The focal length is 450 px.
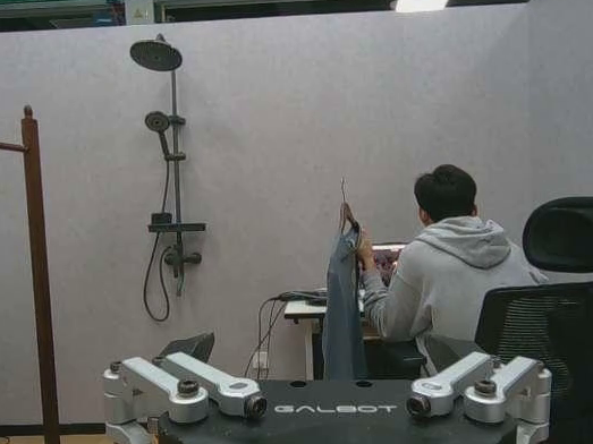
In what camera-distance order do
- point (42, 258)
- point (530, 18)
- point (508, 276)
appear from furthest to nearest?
point (530, 18) → point (42, 258) → point (508, 276)

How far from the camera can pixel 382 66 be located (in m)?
2.32

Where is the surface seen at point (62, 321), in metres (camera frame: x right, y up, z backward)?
(-1.266, -0.539, -2.387)

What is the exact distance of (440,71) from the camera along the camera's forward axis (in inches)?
90.92

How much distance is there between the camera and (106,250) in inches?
93.66

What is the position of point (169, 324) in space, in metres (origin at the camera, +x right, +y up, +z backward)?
(-0.679, -0.551, -2.361)

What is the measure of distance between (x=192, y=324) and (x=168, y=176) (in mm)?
799

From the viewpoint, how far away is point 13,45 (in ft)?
7.92

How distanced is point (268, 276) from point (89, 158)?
115.0cm

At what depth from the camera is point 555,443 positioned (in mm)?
1073

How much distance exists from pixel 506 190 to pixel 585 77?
641mm

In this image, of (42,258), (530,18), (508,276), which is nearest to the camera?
(508,276)

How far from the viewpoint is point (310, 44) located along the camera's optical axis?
7.673 feet

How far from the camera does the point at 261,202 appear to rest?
7.694 ft

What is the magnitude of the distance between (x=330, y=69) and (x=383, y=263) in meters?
1.04

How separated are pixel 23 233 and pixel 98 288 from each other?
50.5 cm

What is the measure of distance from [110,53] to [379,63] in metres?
1.42

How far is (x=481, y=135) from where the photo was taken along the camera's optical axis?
229.9 centimetres

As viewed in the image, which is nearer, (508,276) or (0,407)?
(508,276)

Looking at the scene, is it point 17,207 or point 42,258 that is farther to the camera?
point 17,207

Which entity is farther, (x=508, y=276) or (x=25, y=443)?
(x=25, y=443)

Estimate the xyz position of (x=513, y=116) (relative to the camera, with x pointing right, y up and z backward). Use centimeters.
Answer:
(111.4, 54.5, -229.3)

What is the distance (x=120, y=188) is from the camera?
93.63 inches
